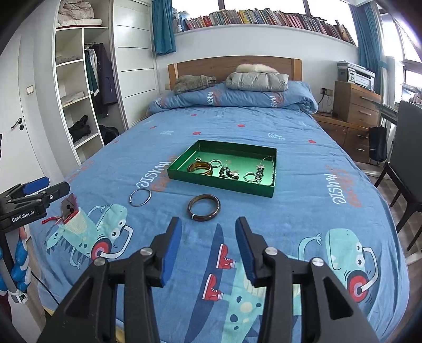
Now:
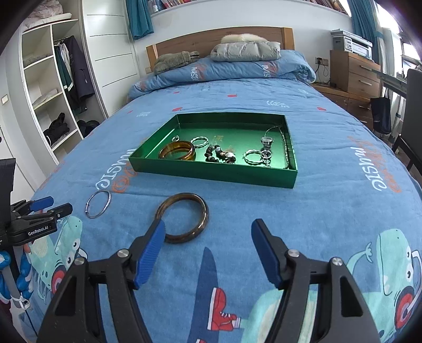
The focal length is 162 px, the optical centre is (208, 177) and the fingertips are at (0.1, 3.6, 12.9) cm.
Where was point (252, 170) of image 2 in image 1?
[248, 185]
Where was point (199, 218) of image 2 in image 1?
[214, 208]
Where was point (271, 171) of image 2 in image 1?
[259, 187]
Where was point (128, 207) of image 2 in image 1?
[166, 201]
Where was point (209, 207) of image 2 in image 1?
[220, 203]
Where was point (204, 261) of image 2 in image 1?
[216, 231]
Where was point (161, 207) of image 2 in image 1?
[191, 201]
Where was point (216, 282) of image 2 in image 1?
[222, 241]
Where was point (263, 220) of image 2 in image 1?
[246, 217]
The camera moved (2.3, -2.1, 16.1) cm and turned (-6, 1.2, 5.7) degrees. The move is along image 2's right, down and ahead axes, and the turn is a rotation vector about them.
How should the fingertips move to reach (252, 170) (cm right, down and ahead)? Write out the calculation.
In image 1: (248, 185)
Lens distortion: small
With the camera's turn undone = (248, 185) rotated by (6, -1.2, -5.7) degrees = (244, 164)
Disparity in x = 244 - 252 = -8 px, too small to triangulate
Depth by eye ~ 22.4 cm
Right of the camera = (x - centre x) * depth / focal length = (252 - 208) * 22.4 / 162 = 6.1 cm
Down from the camera = (y - centre y) * depth / focal length = (170 - 177) * 22.4 / 162 = -1.0 cm
Offset = (right, down, depth) - fingertips = (6.1, -1.0, 22.4) - (0.1, 3.6, 12.9) = (6.0, -4.6, 9.5) cm
Between the fingers? no
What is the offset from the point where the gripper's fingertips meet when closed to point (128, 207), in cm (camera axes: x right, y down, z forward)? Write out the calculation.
In image 1: (166, 201)
Lens distortion: too large to triangulate
Depth by eye ~ 24.5 cm
Right of the camera ~ -13.5 cm
Down from the camera ~ 5.0 cm
Offset = (right, down, depth) - fingertips = (-13.5, 5.0, 24.5) - (0.1, 3.6, 12.9) = (-13.6, 1.4, 11.6) cm
Between the fingers? no
